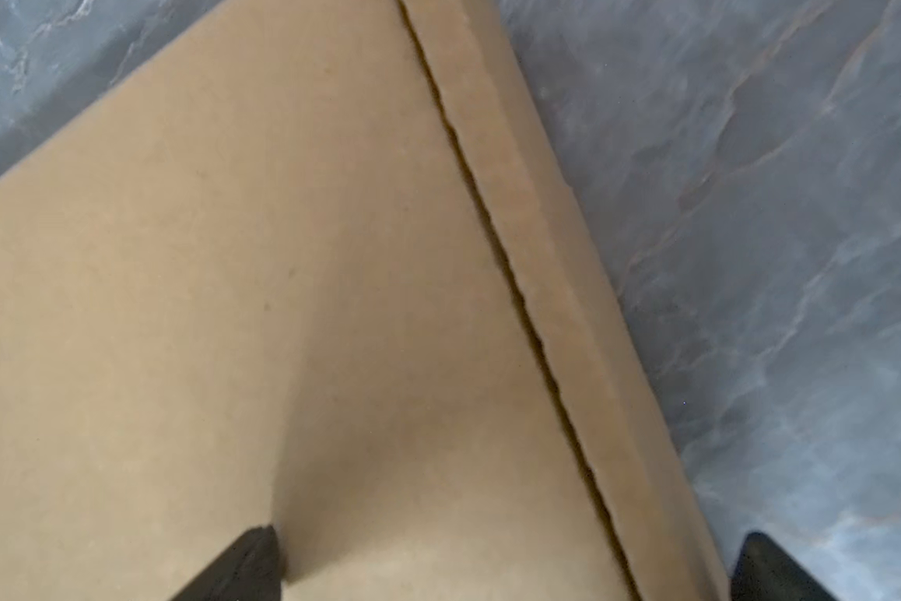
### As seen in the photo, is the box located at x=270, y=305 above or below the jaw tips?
Above

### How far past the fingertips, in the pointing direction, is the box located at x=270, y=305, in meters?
0.022 meters

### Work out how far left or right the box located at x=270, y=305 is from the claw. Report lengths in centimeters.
Left 4.2 centimeters

